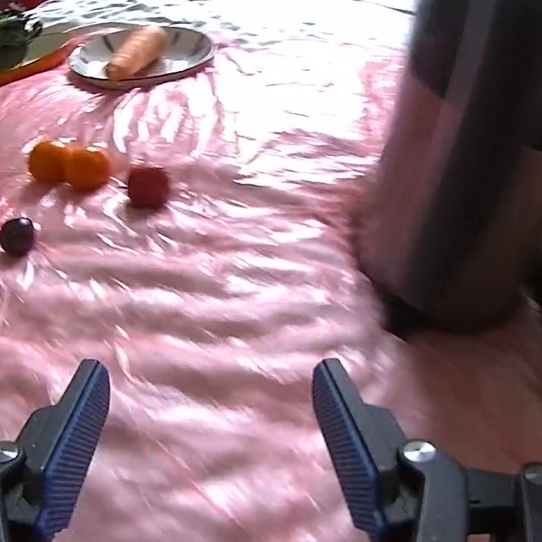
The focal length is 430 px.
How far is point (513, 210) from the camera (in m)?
0.176
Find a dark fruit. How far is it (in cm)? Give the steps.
Location: (150, 185)
Endpoints: (127, 188), (170, 188)
Size in the image = 170 - 127 = 43 px
Real size: about 3.2 cm
Distance from the camera = focal length * real size / size in the image = 430 * 3.2 / 43 = 32.0 cm
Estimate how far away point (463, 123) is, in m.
0.118
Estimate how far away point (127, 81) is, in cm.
46.3
